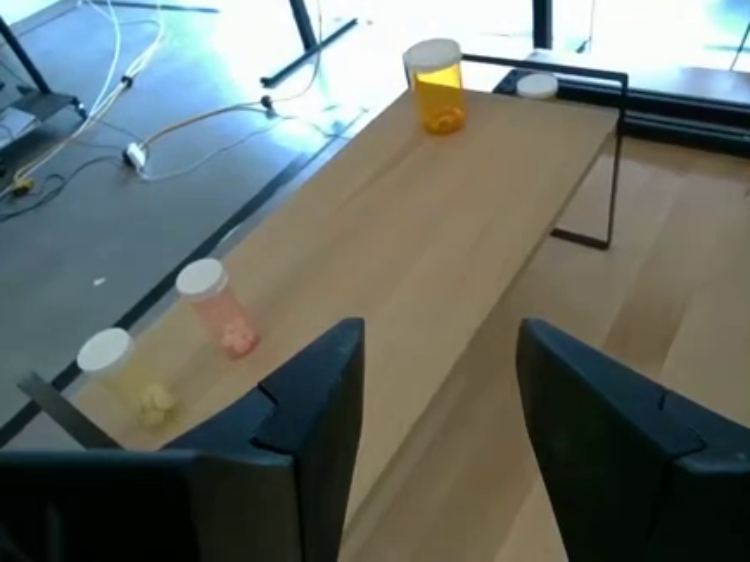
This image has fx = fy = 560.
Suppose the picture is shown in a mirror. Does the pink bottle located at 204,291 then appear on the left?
no

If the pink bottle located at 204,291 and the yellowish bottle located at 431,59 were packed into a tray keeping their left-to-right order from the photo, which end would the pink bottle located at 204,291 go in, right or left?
left

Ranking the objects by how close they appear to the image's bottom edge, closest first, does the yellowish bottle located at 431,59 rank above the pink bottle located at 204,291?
no

